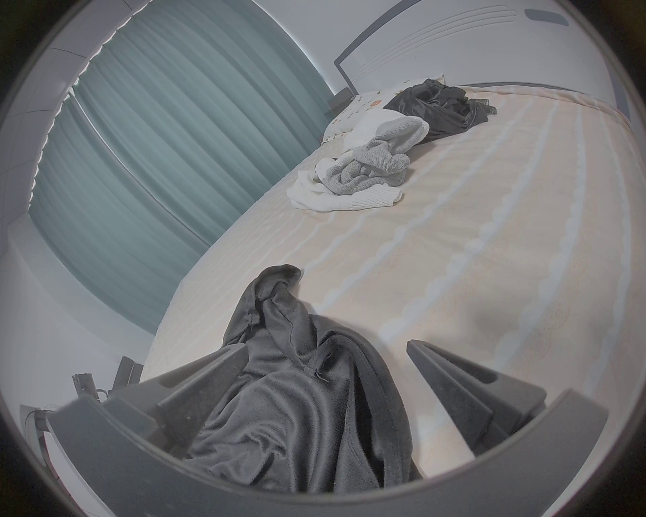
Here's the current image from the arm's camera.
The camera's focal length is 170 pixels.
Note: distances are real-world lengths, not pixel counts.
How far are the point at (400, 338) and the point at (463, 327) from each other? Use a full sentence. Taking depth into account, the point at (400, 338) and the point at (463, 327) are 51 millimetres apart.
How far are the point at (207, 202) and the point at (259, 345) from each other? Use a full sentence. Taking depth into account, the point at (207, 202) and the point at (259, 345) are 1499 millimetres apart.
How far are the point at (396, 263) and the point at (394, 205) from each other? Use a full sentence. Taking depth into account, the point at (396, 263) and the point at (394, 205) are 107 millimetres apart.
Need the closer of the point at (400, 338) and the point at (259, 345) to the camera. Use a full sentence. Looking at the point at (400, 338) and the point at (259, 345), what sits nearer the lens is the point at (400, 338).
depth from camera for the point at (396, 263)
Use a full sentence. The estimated depth of the point at (396, 263) from the camera is 179 millimetres.
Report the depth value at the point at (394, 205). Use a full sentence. The distance between the lens and the point at (394, 205) is 240 millimetres.
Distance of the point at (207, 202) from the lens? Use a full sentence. The depth of the point at (207, 202) is 1267 millimetres.
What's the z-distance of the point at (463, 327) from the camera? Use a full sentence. Along the camera's viewing axis, the point at (463, 327) is 105 millimetres out.
